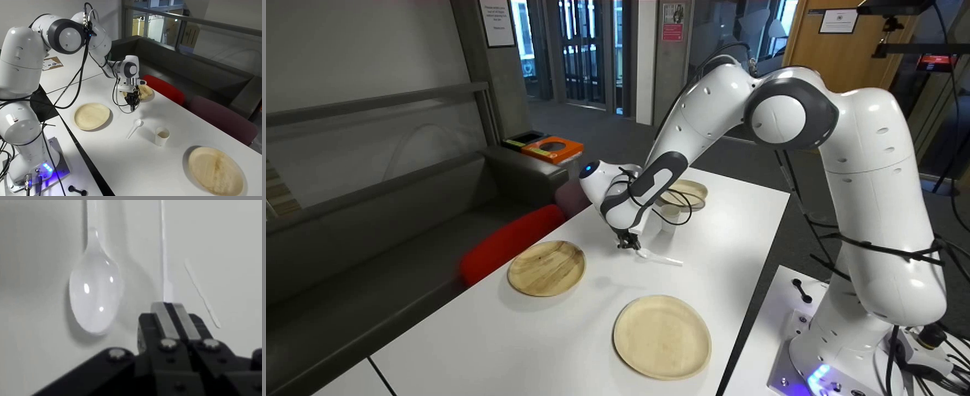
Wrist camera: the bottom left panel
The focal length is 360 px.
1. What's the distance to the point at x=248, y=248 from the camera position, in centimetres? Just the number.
23.5
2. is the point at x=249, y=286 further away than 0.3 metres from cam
no
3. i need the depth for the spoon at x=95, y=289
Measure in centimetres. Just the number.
24.1
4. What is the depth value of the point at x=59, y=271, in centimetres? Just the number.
26.4
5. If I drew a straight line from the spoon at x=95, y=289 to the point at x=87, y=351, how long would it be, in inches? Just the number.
2.0
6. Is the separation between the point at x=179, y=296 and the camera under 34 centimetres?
yes
